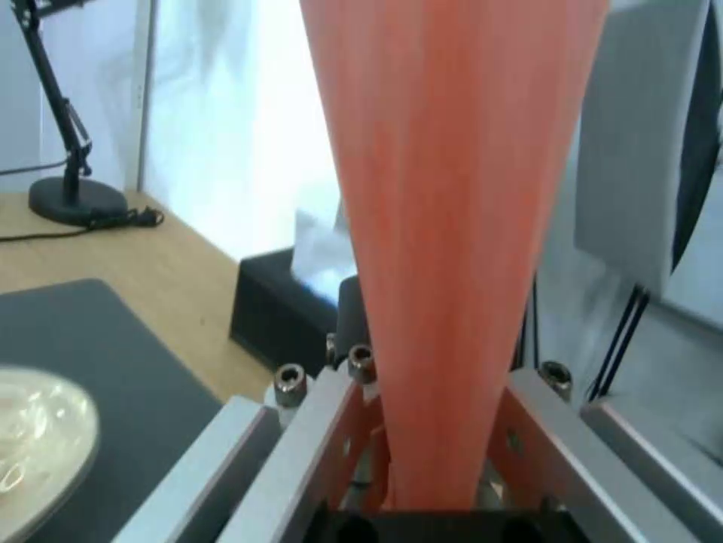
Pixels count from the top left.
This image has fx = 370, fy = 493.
The distance between the lens and pixel <137, 162> is 85.2 centimetres.
Pixel <137, 162> lies at a distance from pixel <618, 32> of about 146.2 centimetres.
The photo places pixel <184, 209> at a depth of 79.6 centimetres.
Between pixel <212, 38> and pixel <632, 112>, the one closer to the camera is pixel <212, 38>.
Seen from the camera, pixel <618, 32> lies at a depth of 118.9 centimetres.
Looking through the camera, pixel <317, 115> is about 60.2 centimetres away.
